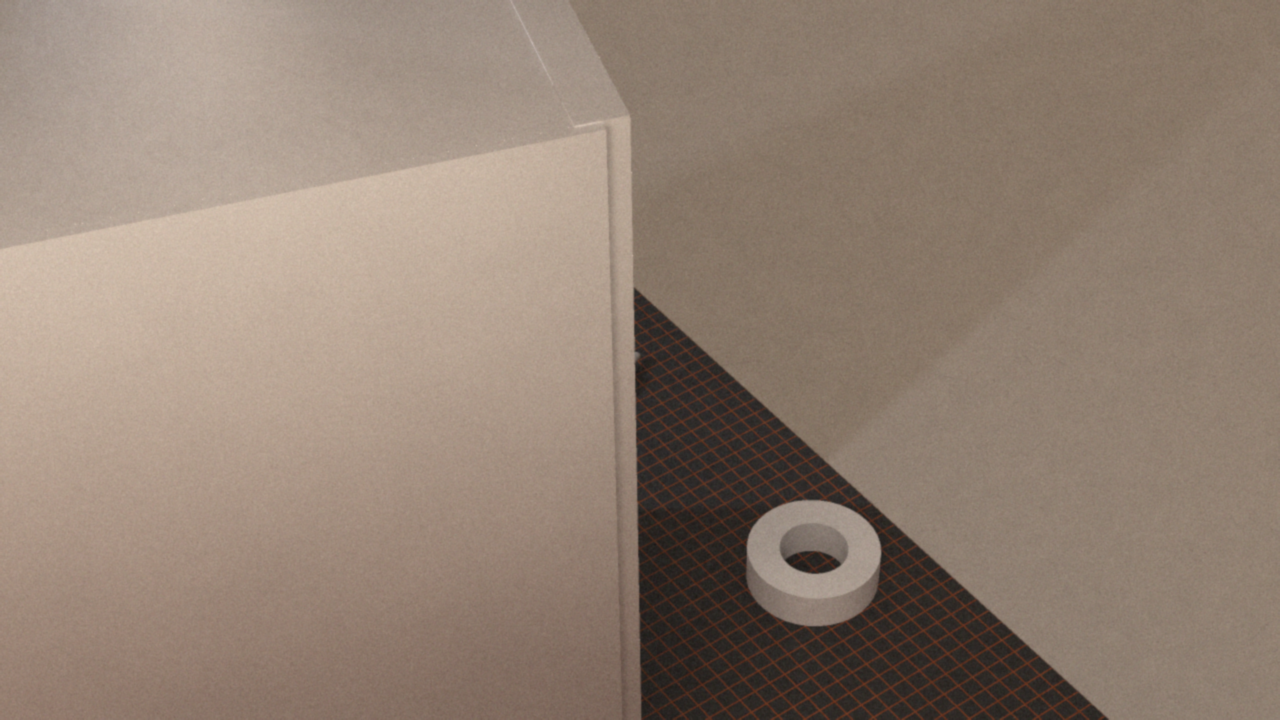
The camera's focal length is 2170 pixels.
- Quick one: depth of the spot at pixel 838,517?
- 40.1 in
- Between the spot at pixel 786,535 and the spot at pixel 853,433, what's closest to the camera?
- The spot at pixel 786,535
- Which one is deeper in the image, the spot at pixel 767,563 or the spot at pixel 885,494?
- The spot at pixel 885,494
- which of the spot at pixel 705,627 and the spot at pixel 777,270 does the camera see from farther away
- The spot at pixel 777,270
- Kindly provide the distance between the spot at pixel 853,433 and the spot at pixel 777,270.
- 11.7 in
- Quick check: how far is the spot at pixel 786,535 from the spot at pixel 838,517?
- 1.0 in
